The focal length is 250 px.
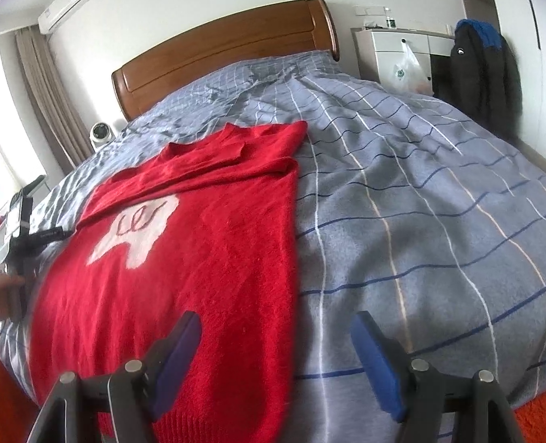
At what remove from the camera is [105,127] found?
1.896 meters

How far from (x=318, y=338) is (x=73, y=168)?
277.6cm

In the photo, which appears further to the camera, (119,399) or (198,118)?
(198,118)

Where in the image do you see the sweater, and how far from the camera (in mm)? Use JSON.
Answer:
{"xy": [199, 263], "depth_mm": 184}

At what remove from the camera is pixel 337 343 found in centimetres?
12.0

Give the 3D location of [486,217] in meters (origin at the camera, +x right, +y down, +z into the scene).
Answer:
(0.167, -0.010, 0.142)

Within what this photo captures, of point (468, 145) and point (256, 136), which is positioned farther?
point (256, 136)

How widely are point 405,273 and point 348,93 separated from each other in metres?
0.488

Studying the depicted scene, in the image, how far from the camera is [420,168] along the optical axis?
0.733 ft

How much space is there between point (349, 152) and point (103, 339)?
1.090ft

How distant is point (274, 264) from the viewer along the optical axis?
0.166 metres

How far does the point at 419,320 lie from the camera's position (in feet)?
0.353

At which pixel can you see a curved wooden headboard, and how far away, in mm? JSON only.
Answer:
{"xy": [230, 49], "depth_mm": 1496}

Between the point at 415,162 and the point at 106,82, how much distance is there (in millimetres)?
2619

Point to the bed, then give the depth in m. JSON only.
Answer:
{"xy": [433, 223], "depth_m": 0.164}

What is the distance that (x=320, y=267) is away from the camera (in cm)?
15.8

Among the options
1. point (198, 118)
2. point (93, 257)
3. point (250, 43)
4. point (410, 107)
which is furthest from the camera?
point (250, 43)

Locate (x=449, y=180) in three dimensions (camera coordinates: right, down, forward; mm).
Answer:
(166, -44, 190)

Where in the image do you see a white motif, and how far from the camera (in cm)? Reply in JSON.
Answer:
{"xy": [137, 235], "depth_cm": 23.9}

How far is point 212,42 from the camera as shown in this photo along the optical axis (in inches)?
57.87

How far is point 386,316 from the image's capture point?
119 mm
